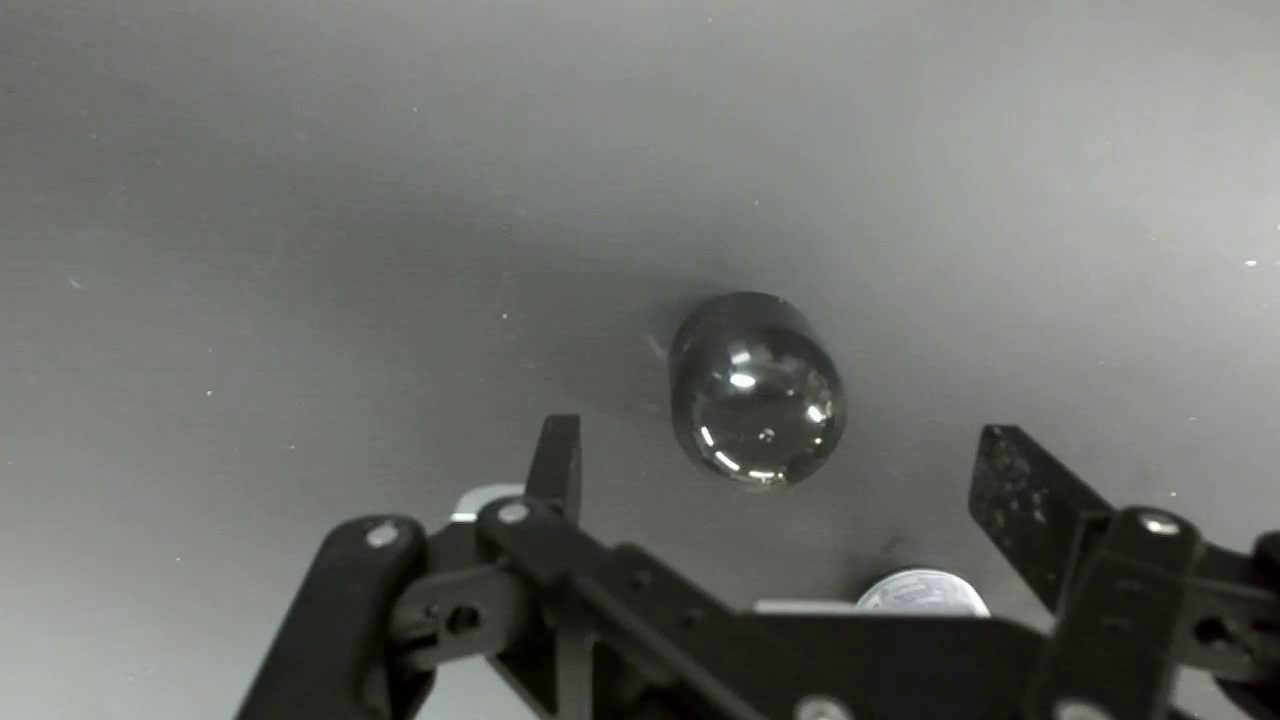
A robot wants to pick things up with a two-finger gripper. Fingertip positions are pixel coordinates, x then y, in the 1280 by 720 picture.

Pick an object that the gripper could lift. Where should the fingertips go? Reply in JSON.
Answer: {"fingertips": [[639, 412], [862, 344]]}

